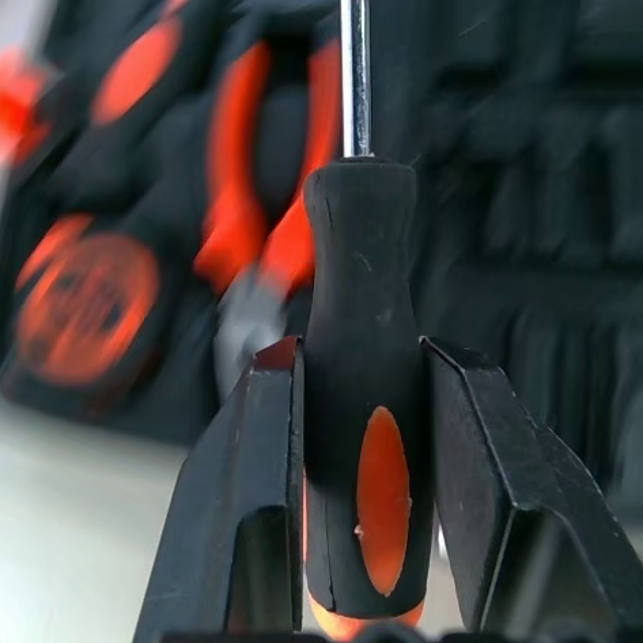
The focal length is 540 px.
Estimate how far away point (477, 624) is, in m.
0.066
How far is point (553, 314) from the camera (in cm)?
16.8
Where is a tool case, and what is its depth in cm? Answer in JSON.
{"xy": [572, 132], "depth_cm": 17.7}
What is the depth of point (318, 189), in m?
0.099
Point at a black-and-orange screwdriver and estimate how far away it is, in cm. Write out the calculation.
Pixel: (367, 509)
Endpoints: (310, 319), (413, 319)
Apparent span = 413 - 310 = 103 px
Actual span ≈ 1.8 cm
Distance = focal length × actual span / apparent span = 540 × 1.8 / 103 = 9.4 cm
